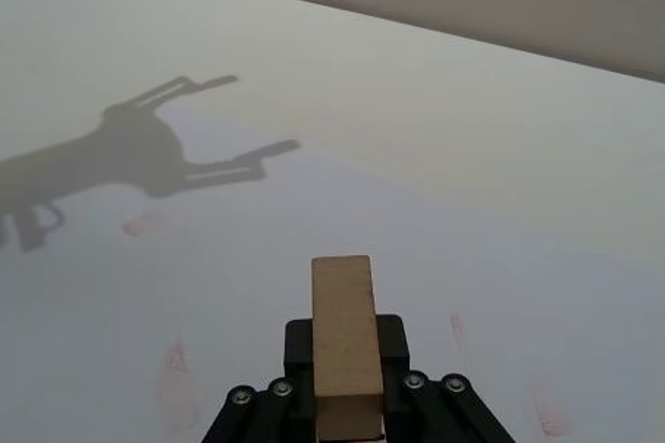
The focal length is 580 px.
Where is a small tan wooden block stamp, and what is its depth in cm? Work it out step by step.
Pixel: (345, 339)
Edge pixels: (343, 257), (350, 440)
Size in the image = √((350 − 343)² + (440 − 257)²) = 183 px
Actual size ≈ 5.1 cm
Distance = focal length × actual size / size in the image = 580 × 5.1 / 183 = 16.2 cm
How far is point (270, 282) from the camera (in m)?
0.26
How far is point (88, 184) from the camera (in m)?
0.31
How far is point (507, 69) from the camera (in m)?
0.41
